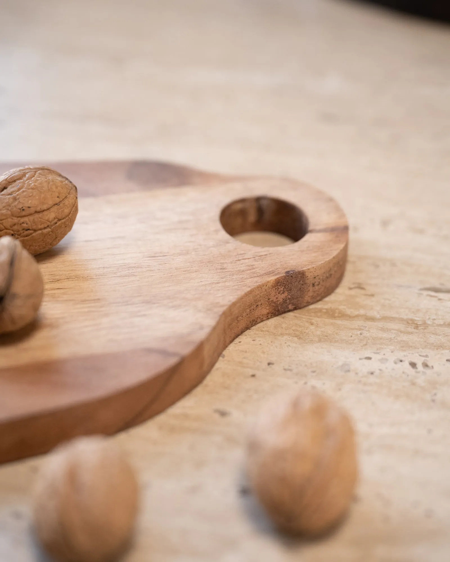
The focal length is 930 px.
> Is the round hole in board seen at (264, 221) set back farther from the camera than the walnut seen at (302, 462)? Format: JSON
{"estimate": true}
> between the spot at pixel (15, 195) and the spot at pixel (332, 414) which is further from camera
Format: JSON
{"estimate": "spot at pixel (15, 195)"}
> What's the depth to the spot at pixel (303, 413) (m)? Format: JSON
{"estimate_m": 0.247}
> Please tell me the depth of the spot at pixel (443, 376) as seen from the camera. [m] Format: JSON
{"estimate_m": 0.300}
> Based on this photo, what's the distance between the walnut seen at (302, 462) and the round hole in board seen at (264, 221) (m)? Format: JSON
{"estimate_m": 0.148}
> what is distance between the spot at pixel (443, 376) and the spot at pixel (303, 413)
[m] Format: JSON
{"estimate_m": 0.072}
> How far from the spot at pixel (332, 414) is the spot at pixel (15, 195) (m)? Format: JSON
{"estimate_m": 0.129}
